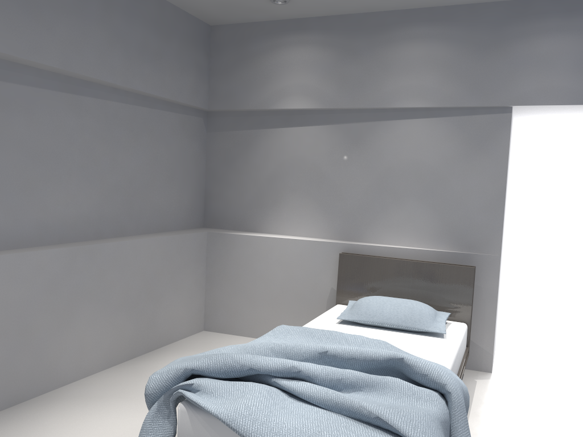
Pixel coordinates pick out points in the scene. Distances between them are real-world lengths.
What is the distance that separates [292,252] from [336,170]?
2.57ft

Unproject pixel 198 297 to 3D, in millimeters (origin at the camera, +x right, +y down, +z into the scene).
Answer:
(-820, 700, 4449)

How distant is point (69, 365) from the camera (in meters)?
3.28

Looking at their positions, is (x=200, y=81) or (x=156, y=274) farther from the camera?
(x=200, y=81)

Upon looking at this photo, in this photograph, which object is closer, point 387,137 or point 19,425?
point 19,425

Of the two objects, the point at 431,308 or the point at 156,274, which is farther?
the point at 156,274

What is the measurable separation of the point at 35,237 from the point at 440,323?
8.74 ft

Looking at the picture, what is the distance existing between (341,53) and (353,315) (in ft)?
6.96

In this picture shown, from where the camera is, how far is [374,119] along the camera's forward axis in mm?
4105

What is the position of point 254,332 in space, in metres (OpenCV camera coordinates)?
(-0.33, 1.00, 4.41)

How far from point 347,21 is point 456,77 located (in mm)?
1001

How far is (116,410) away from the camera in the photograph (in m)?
2.95

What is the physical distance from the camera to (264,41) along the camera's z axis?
4.37 meters

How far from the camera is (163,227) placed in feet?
14.1

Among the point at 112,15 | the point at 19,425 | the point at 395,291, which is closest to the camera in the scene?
the point at 19,425

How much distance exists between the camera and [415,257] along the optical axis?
3952 mm

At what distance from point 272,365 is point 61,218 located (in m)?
1.91

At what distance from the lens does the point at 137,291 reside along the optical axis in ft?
12.4

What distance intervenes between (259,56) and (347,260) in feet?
6.34

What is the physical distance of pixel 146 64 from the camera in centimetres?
379

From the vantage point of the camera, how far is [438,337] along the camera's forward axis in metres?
3.24

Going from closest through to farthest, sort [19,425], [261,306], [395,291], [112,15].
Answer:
[19,425] → [112,15] → [395,291] → [261,306]

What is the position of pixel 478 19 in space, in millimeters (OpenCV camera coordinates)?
(1375, -1468, 3713)
